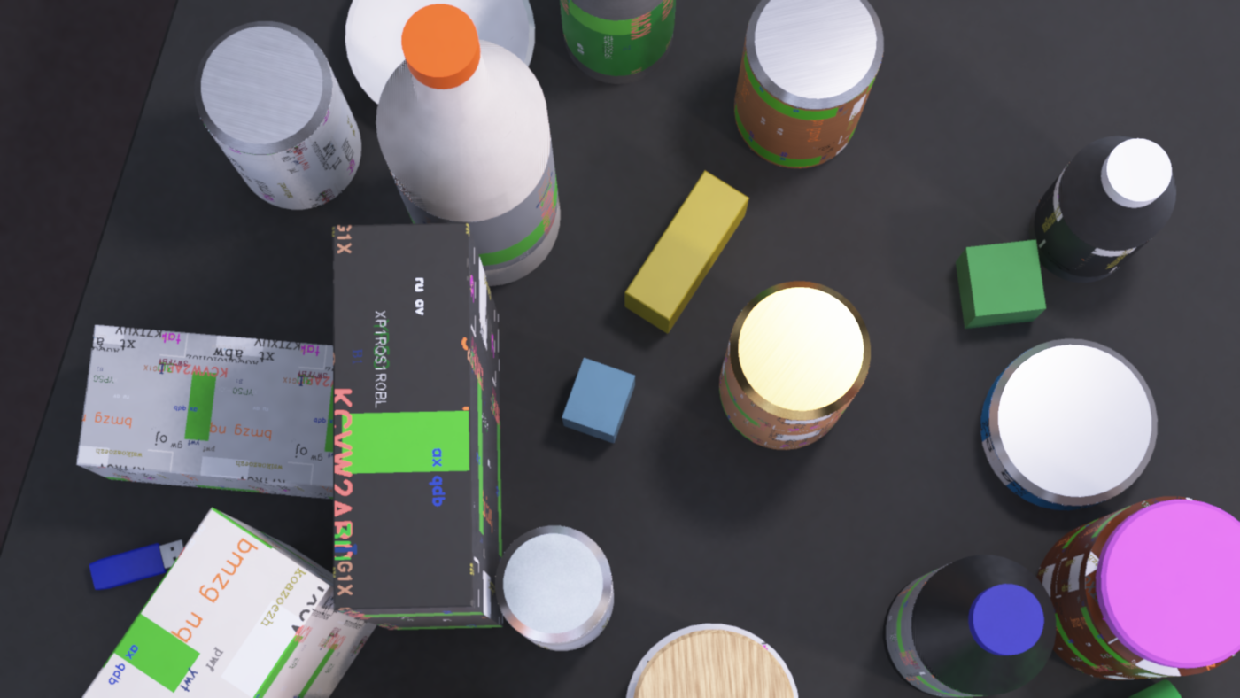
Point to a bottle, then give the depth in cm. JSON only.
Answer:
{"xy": [471, 142], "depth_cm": 91.2}

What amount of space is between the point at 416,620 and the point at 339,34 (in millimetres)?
337

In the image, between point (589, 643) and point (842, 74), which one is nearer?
point (842, 74)

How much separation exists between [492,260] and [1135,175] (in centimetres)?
31.3

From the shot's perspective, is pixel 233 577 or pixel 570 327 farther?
pixel 570 327

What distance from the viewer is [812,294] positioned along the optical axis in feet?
3.29

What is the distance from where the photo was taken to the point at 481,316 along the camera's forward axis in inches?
38.87

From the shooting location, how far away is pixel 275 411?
104.9cm

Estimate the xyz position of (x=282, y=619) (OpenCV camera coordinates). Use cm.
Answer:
(-13.9, 11.2, 88.7)

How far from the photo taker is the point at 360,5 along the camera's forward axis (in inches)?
44.56

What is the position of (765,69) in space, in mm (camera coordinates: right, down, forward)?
(69, -133, 1023)

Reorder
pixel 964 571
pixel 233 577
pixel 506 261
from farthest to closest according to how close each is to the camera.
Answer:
pixel 506 261 > pixel 964 571 > pixel 233 577

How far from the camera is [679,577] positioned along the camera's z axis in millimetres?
1104

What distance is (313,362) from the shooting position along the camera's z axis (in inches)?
41.46

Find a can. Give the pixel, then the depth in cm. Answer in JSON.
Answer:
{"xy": [555, 587], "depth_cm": 97.0}

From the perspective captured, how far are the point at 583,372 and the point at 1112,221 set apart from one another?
0.891 ft

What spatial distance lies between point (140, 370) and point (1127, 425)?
0.49 metres

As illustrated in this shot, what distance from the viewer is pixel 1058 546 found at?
107.8 centimetres

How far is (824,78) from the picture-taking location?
1022mm
